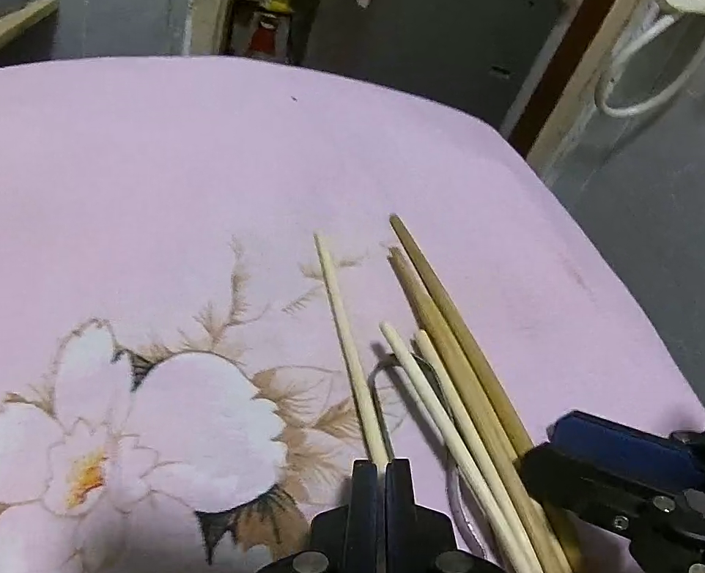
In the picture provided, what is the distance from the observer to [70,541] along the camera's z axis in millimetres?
85

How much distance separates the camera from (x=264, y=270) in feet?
0.548

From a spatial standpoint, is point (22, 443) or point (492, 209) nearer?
point (22, 443)

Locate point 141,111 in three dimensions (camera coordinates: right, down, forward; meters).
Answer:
(-0.118, -0.103, 0.221)

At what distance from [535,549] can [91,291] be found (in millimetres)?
171

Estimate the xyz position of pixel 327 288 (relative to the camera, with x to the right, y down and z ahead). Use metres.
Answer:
(-0.010, 0.001, 0.171)

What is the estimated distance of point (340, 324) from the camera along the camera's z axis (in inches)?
6.34

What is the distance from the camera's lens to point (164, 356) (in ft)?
0.430

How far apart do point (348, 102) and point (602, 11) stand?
0.770 meters

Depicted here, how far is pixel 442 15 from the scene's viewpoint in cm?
94.3

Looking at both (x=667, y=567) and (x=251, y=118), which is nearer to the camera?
(x=667, y=567)

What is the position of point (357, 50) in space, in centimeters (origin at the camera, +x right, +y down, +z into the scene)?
(0.5, -59.2, 101.3)

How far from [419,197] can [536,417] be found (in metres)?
0.128

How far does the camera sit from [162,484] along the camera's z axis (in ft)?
0.340

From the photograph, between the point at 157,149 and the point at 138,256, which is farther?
the point at 157,149

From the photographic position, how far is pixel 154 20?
53.4 cm

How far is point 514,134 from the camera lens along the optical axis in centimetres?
97.2

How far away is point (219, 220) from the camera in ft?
0.586

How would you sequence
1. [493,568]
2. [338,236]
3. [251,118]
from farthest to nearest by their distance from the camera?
1. [251,118]
2. [338,236]
3. [493,568]

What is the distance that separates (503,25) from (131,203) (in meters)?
1.153

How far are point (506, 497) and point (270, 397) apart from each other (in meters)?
0.080

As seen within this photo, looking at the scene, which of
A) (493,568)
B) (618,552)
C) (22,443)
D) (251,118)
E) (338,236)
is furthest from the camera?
(251,118)

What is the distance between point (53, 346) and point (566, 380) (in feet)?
0.640
